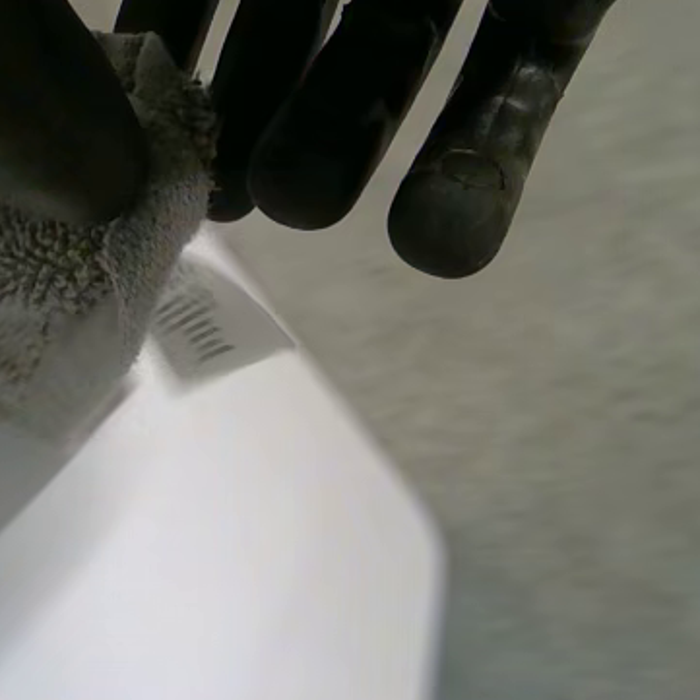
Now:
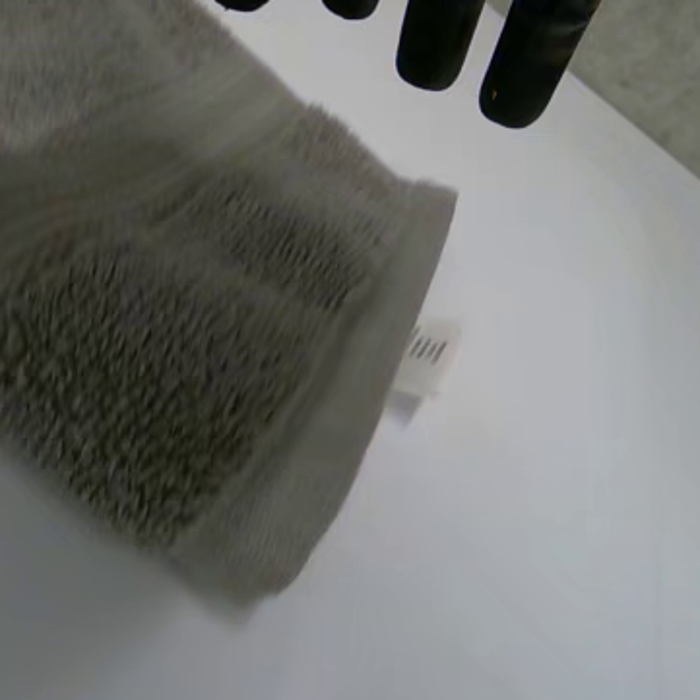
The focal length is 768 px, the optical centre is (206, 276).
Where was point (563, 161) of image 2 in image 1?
[264, 470]
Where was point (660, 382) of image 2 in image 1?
[266, 694]
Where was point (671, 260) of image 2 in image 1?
[333, 571]
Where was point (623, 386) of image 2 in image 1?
[226, 697]
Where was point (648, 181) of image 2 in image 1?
[346, 489]
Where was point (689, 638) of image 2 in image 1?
out of view
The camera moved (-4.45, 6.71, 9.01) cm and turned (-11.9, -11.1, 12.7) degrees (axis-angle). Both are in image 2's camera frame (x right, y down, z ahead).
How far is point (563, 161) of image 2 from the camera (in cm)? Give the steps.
Same point in image 1: (264, 470)
Lens distortion: small
With the camera's turn undone = (264, 470) rotated by (11.9, 11.1, -12.7) degrees = (438, 277)
Disparity in x = 438 - 563 = -125 px
Pixels from centre = 438 - 206 = 232 px
Depth = (focal length * move right - pixels from centre * move ahead) / disparity = (768 * (-4.45) - 232 * 9.01) / (-125) = (-3417.6 - 2090.32) / (-125) = -5507.92 / (-125) = 44.1 cm
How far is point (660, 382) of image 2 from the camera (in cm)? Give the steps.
Same point in image 1: (266, 694)
Lens distortion: small
With the camera's turn undone = (266, 694) rotated by (11.9, 11.1, -12.7) degrees = (479, 482)
Disparity in x = 479 - 660 = -181 px
Pixels from centre = 479 - 206 = 273 px
Depth = (focal length * move right - pixels from centre * move ahead) / disparity = (768 * (-4.45) - 273 * 9.01) / (-181) = (-3417.6 - 2459.73) / (-181) = -5877.33 / (-181) = 32.5 cm
